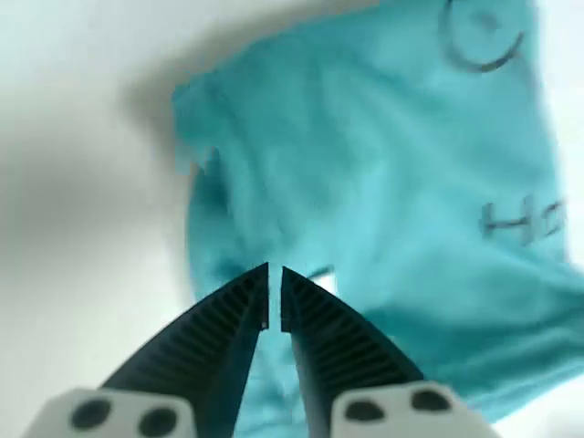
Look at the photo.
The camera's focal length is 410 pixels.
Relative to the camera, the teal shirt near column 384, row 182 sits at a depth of 15.9 centimeters.
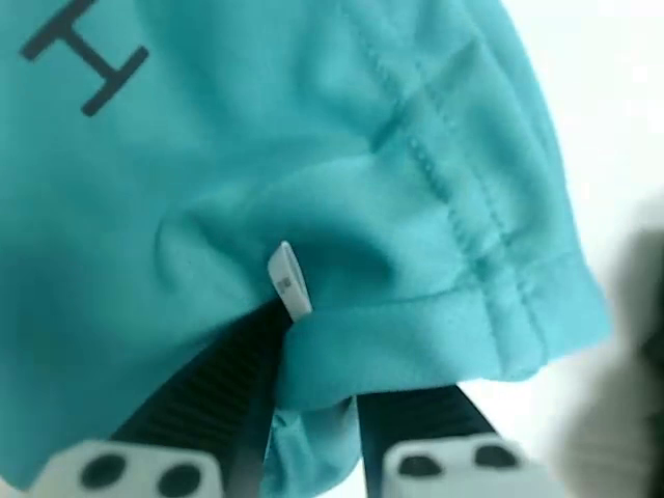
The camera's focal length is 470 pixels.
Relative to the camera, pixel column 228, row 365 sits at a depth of 10.2 centimeters.
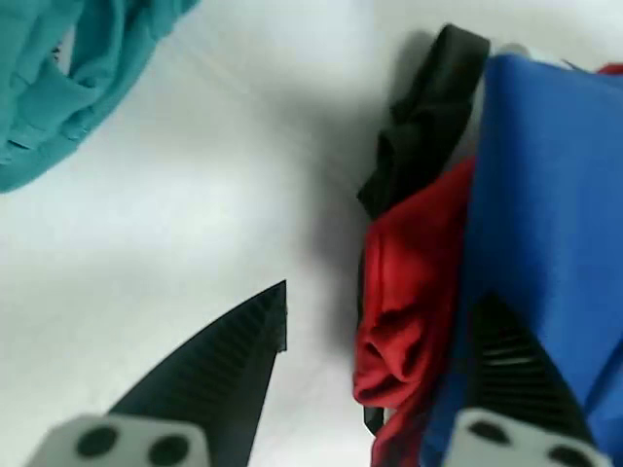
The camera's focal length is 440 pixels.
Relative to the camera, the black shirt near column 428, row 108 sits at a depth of 15.5 centimeters.
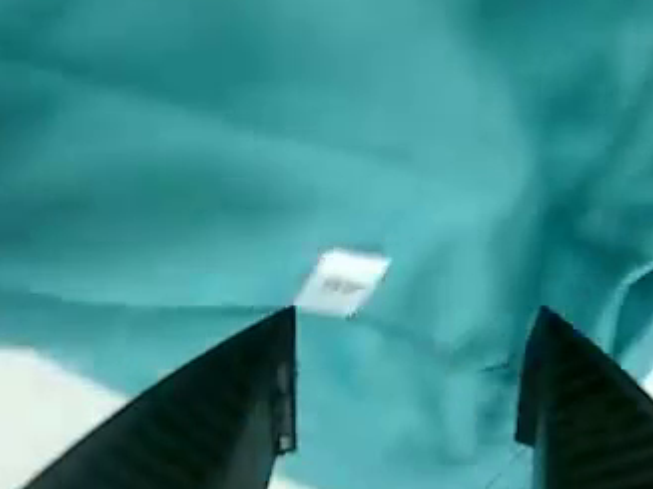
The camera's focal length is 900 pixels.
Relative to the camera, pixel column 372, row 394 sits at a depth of 19.1 centimeters.
